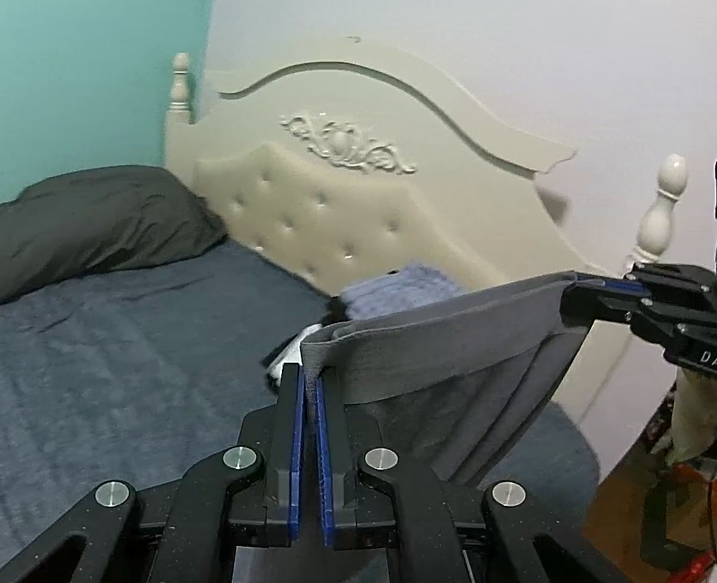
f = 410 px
Order pixel (397, 17) and pixel (457, 95) by distance to the camera: which is closest?
Answer:
pixel (457, 95)
Need depth of pixel (48, 270) from the camera.
Answer:
approximately 803 mm
How far is pixel (434, 250) from me, looking through this camera?
Answer:
approximately 857 mm
Please identify which of pixel (270, 1) and pixel (10, 307) is nearest the camera.
Answer:
pixel (10, 307)
I need the actual distance from pixel (48, 270) to pixel (457, 95), not the on-screen one.
Answer:
approximately 1002 mm
